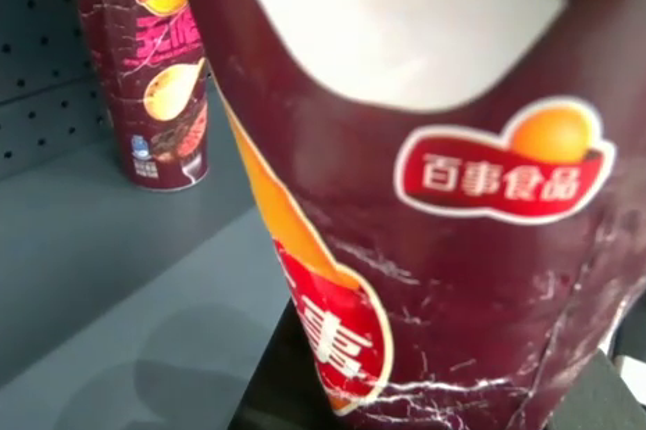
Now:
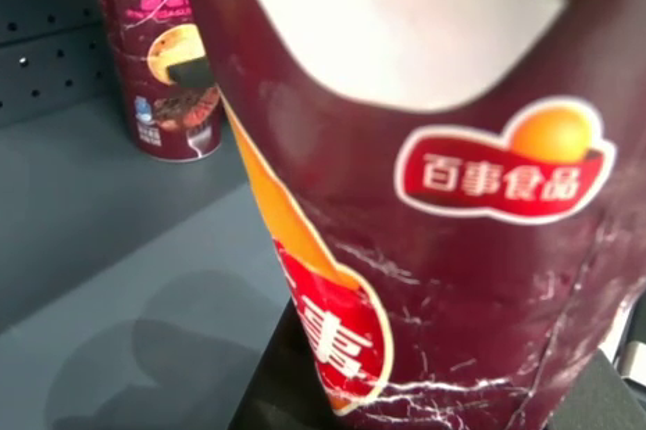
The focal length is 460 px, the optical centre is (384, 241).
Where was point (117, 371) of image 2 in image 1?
[122, 406]
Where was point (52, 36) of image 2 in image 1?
[53, 89]
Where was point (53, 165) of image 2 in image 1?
[56, 210]
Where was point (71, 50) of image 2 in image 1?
[74, 100]
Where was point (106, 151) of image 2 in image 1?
[106, 194]
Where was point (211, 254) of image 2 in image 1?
[209, 289]
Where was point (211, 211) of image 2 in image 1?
[208, 247]
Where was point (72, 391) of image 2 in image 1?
[81, 428]
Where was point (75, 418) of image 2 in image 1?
out of view
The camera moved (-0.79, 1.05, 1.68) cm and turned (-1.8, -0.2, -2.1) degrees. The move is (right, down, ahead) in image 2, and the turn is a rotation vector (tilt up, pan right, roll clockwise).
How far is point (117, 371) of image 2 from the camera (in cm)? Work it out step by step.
Same point in image 1: (122, 406)
Lens distortion: small
Without the rotation = (122, 406) rotated by (1.8, 0.2, 2.1) degrees = (121, 380)
Disparity in y = 380 − 371 = 9 px, too small to triangulate
Depth ≈ 23.0 cm
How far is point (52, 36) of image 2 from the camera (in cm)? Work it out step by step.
Same point in image 1: (53, 89)
Lens distortion: small
Without the rotation = (53, 89) rotated by (1.8, 0.2, 2.1) degrees = (58, 61)
Disparity in y = 61 − 36 = 25 px
Pixels from centre = 61 − 241 = -180 px
Depth = (focal length × move down − pixels from centre × move ahead) / disparity = (460 × 1.05 − (-180) × 1.68) / 25 = (483 − (-302.4)) / 25 = 785.4 / 25 = 31.4 cm
